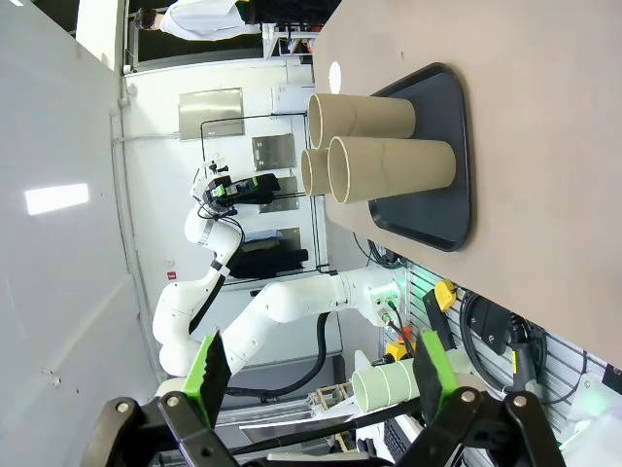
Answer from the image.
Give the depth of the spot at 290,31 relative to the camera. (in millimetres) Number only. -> 2665
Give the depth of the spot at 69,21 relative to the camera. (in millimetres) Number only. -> 3176
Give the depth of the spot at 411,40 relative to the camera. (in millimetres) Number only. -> 481
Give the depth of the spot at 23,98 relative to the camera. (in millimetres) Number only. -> 1748
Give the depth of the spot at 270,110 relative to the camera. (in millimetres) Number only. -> 4107
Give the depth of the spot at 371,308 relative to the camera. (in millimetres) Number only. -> 966
